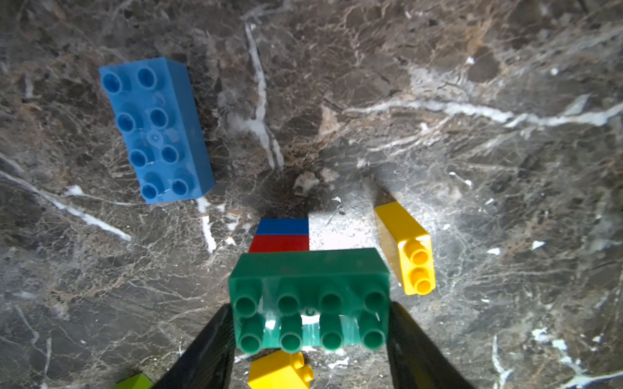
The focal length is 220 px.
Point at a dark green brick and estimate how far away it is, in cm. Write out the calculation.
Location: (308, 297)
Edges: (232, 304), (388, 298)
Size in pixels = √((388 - 232)² + (304 - 298)²) = 156 px
True size ≈ 5.8 cm
Distance = focal length × true size / size in pixels = 220 × 5.8 / 156 = 8.2 cm
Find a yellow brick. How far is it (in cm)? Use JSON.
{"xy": [405, 238], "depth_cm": 10.5}
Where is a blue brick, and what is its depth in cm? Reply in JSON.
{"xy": [148, 89], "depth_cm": 9.7}
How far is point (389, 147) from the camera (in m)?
0.129
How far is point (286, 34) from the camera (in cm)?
11.1
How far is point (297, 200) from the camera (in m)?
0.139
